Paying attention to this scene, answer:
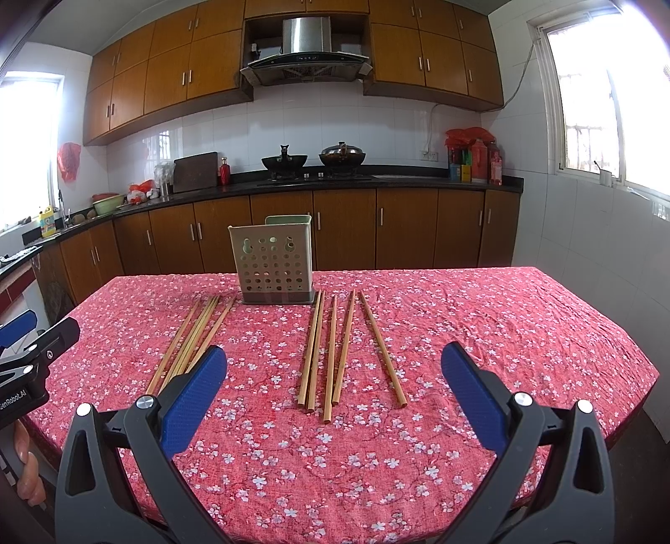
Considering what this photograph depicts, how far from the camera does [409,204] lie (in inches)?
59.76

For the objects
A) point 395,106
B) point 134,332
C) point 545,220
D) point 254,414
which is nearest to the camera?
point 254,414

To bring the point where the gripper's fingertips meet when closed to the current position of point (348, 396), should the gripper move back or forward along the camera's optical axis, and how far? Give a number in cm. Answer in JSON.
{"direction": "forward", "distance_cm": 12.5}

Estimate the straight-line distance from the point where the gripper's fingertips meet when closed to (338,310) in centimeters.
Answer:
29.4

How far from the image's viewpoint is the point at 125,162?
1689 millimetres

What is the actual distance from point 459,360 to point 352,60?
71.20 inches

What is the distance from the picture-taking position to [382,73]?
134.8 centimetres

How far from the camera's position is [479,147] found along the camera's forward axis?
5.105ft

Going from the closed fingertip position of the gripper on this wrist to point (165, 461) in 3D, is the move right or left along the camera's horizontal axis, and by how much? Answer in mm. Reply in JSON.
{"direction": "left", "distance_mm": 43}

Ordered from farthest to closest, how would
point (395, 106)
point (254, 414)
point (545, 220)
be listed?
1. point (395, 106)
2. point (545, 220)
3. point (254, 414)

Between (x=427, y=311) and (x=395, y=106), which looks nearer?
(x=427, y=311)

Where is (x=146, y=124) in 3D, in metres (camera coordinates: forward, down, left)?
(1.495, -1.256, 1.605)

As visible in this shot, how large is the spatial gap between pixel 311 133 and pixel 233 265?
116.0 cm

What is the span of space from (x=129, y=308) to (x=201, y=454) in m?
0.40

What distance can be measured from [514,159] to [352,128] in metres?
1.32

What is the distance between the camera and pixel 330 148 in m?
1.58

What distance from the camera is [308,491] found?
0.502 feet

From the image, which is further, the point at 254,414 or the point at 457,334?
the point at 457,334

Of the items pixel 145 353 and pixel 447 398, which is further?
pixel 145 353

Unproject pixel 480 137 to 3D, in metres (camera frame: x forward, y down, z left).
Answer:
(1.636, -1.083, -1.170)

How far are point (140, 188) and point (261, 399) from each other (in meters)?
2.34

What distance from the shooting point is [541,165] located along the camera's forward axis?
48.98 inches

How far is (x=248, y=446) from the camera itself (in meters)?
0.19

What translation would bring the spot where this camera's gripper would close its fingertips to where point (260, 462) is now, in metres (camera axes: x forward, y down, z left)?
(0.047, 0.132, 0.067)

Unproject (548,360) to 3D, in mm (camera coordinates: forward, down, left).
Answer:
(253, 125, -300)

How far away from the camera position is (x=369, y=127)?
5.953ft

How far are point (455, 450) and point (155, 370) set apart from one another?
1.205ft
